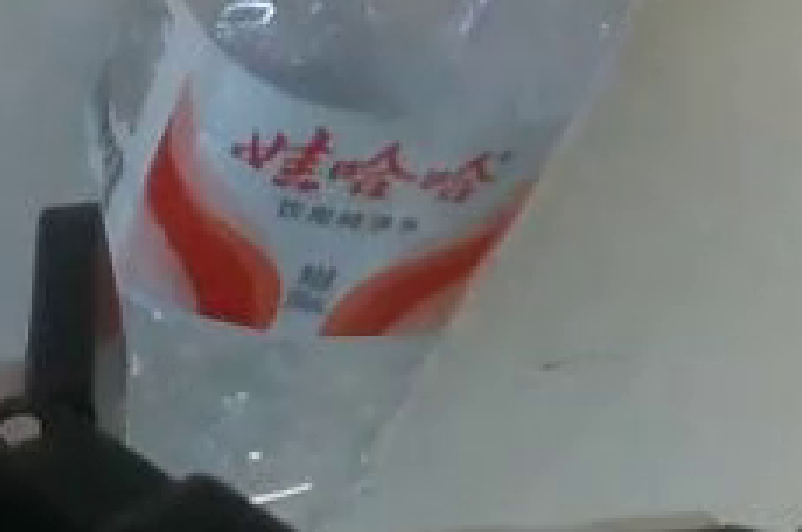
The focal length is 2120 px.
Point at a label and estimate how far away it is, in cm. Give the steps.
Pixel: (271, 211)
Endpoints: (134, 113), (474, 271)
Size in the image = √((474 - 134)² + (271 - 113)²) = 375 px
True size ≈ 5.4 cm
Depth = focal length × true size / size in the image = 2120 × 5.4 / 375 = 30.5 cm
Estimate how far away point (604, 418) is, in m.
0.440
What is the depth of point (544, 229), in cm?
38.9
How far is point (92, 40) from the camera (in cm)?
34.2
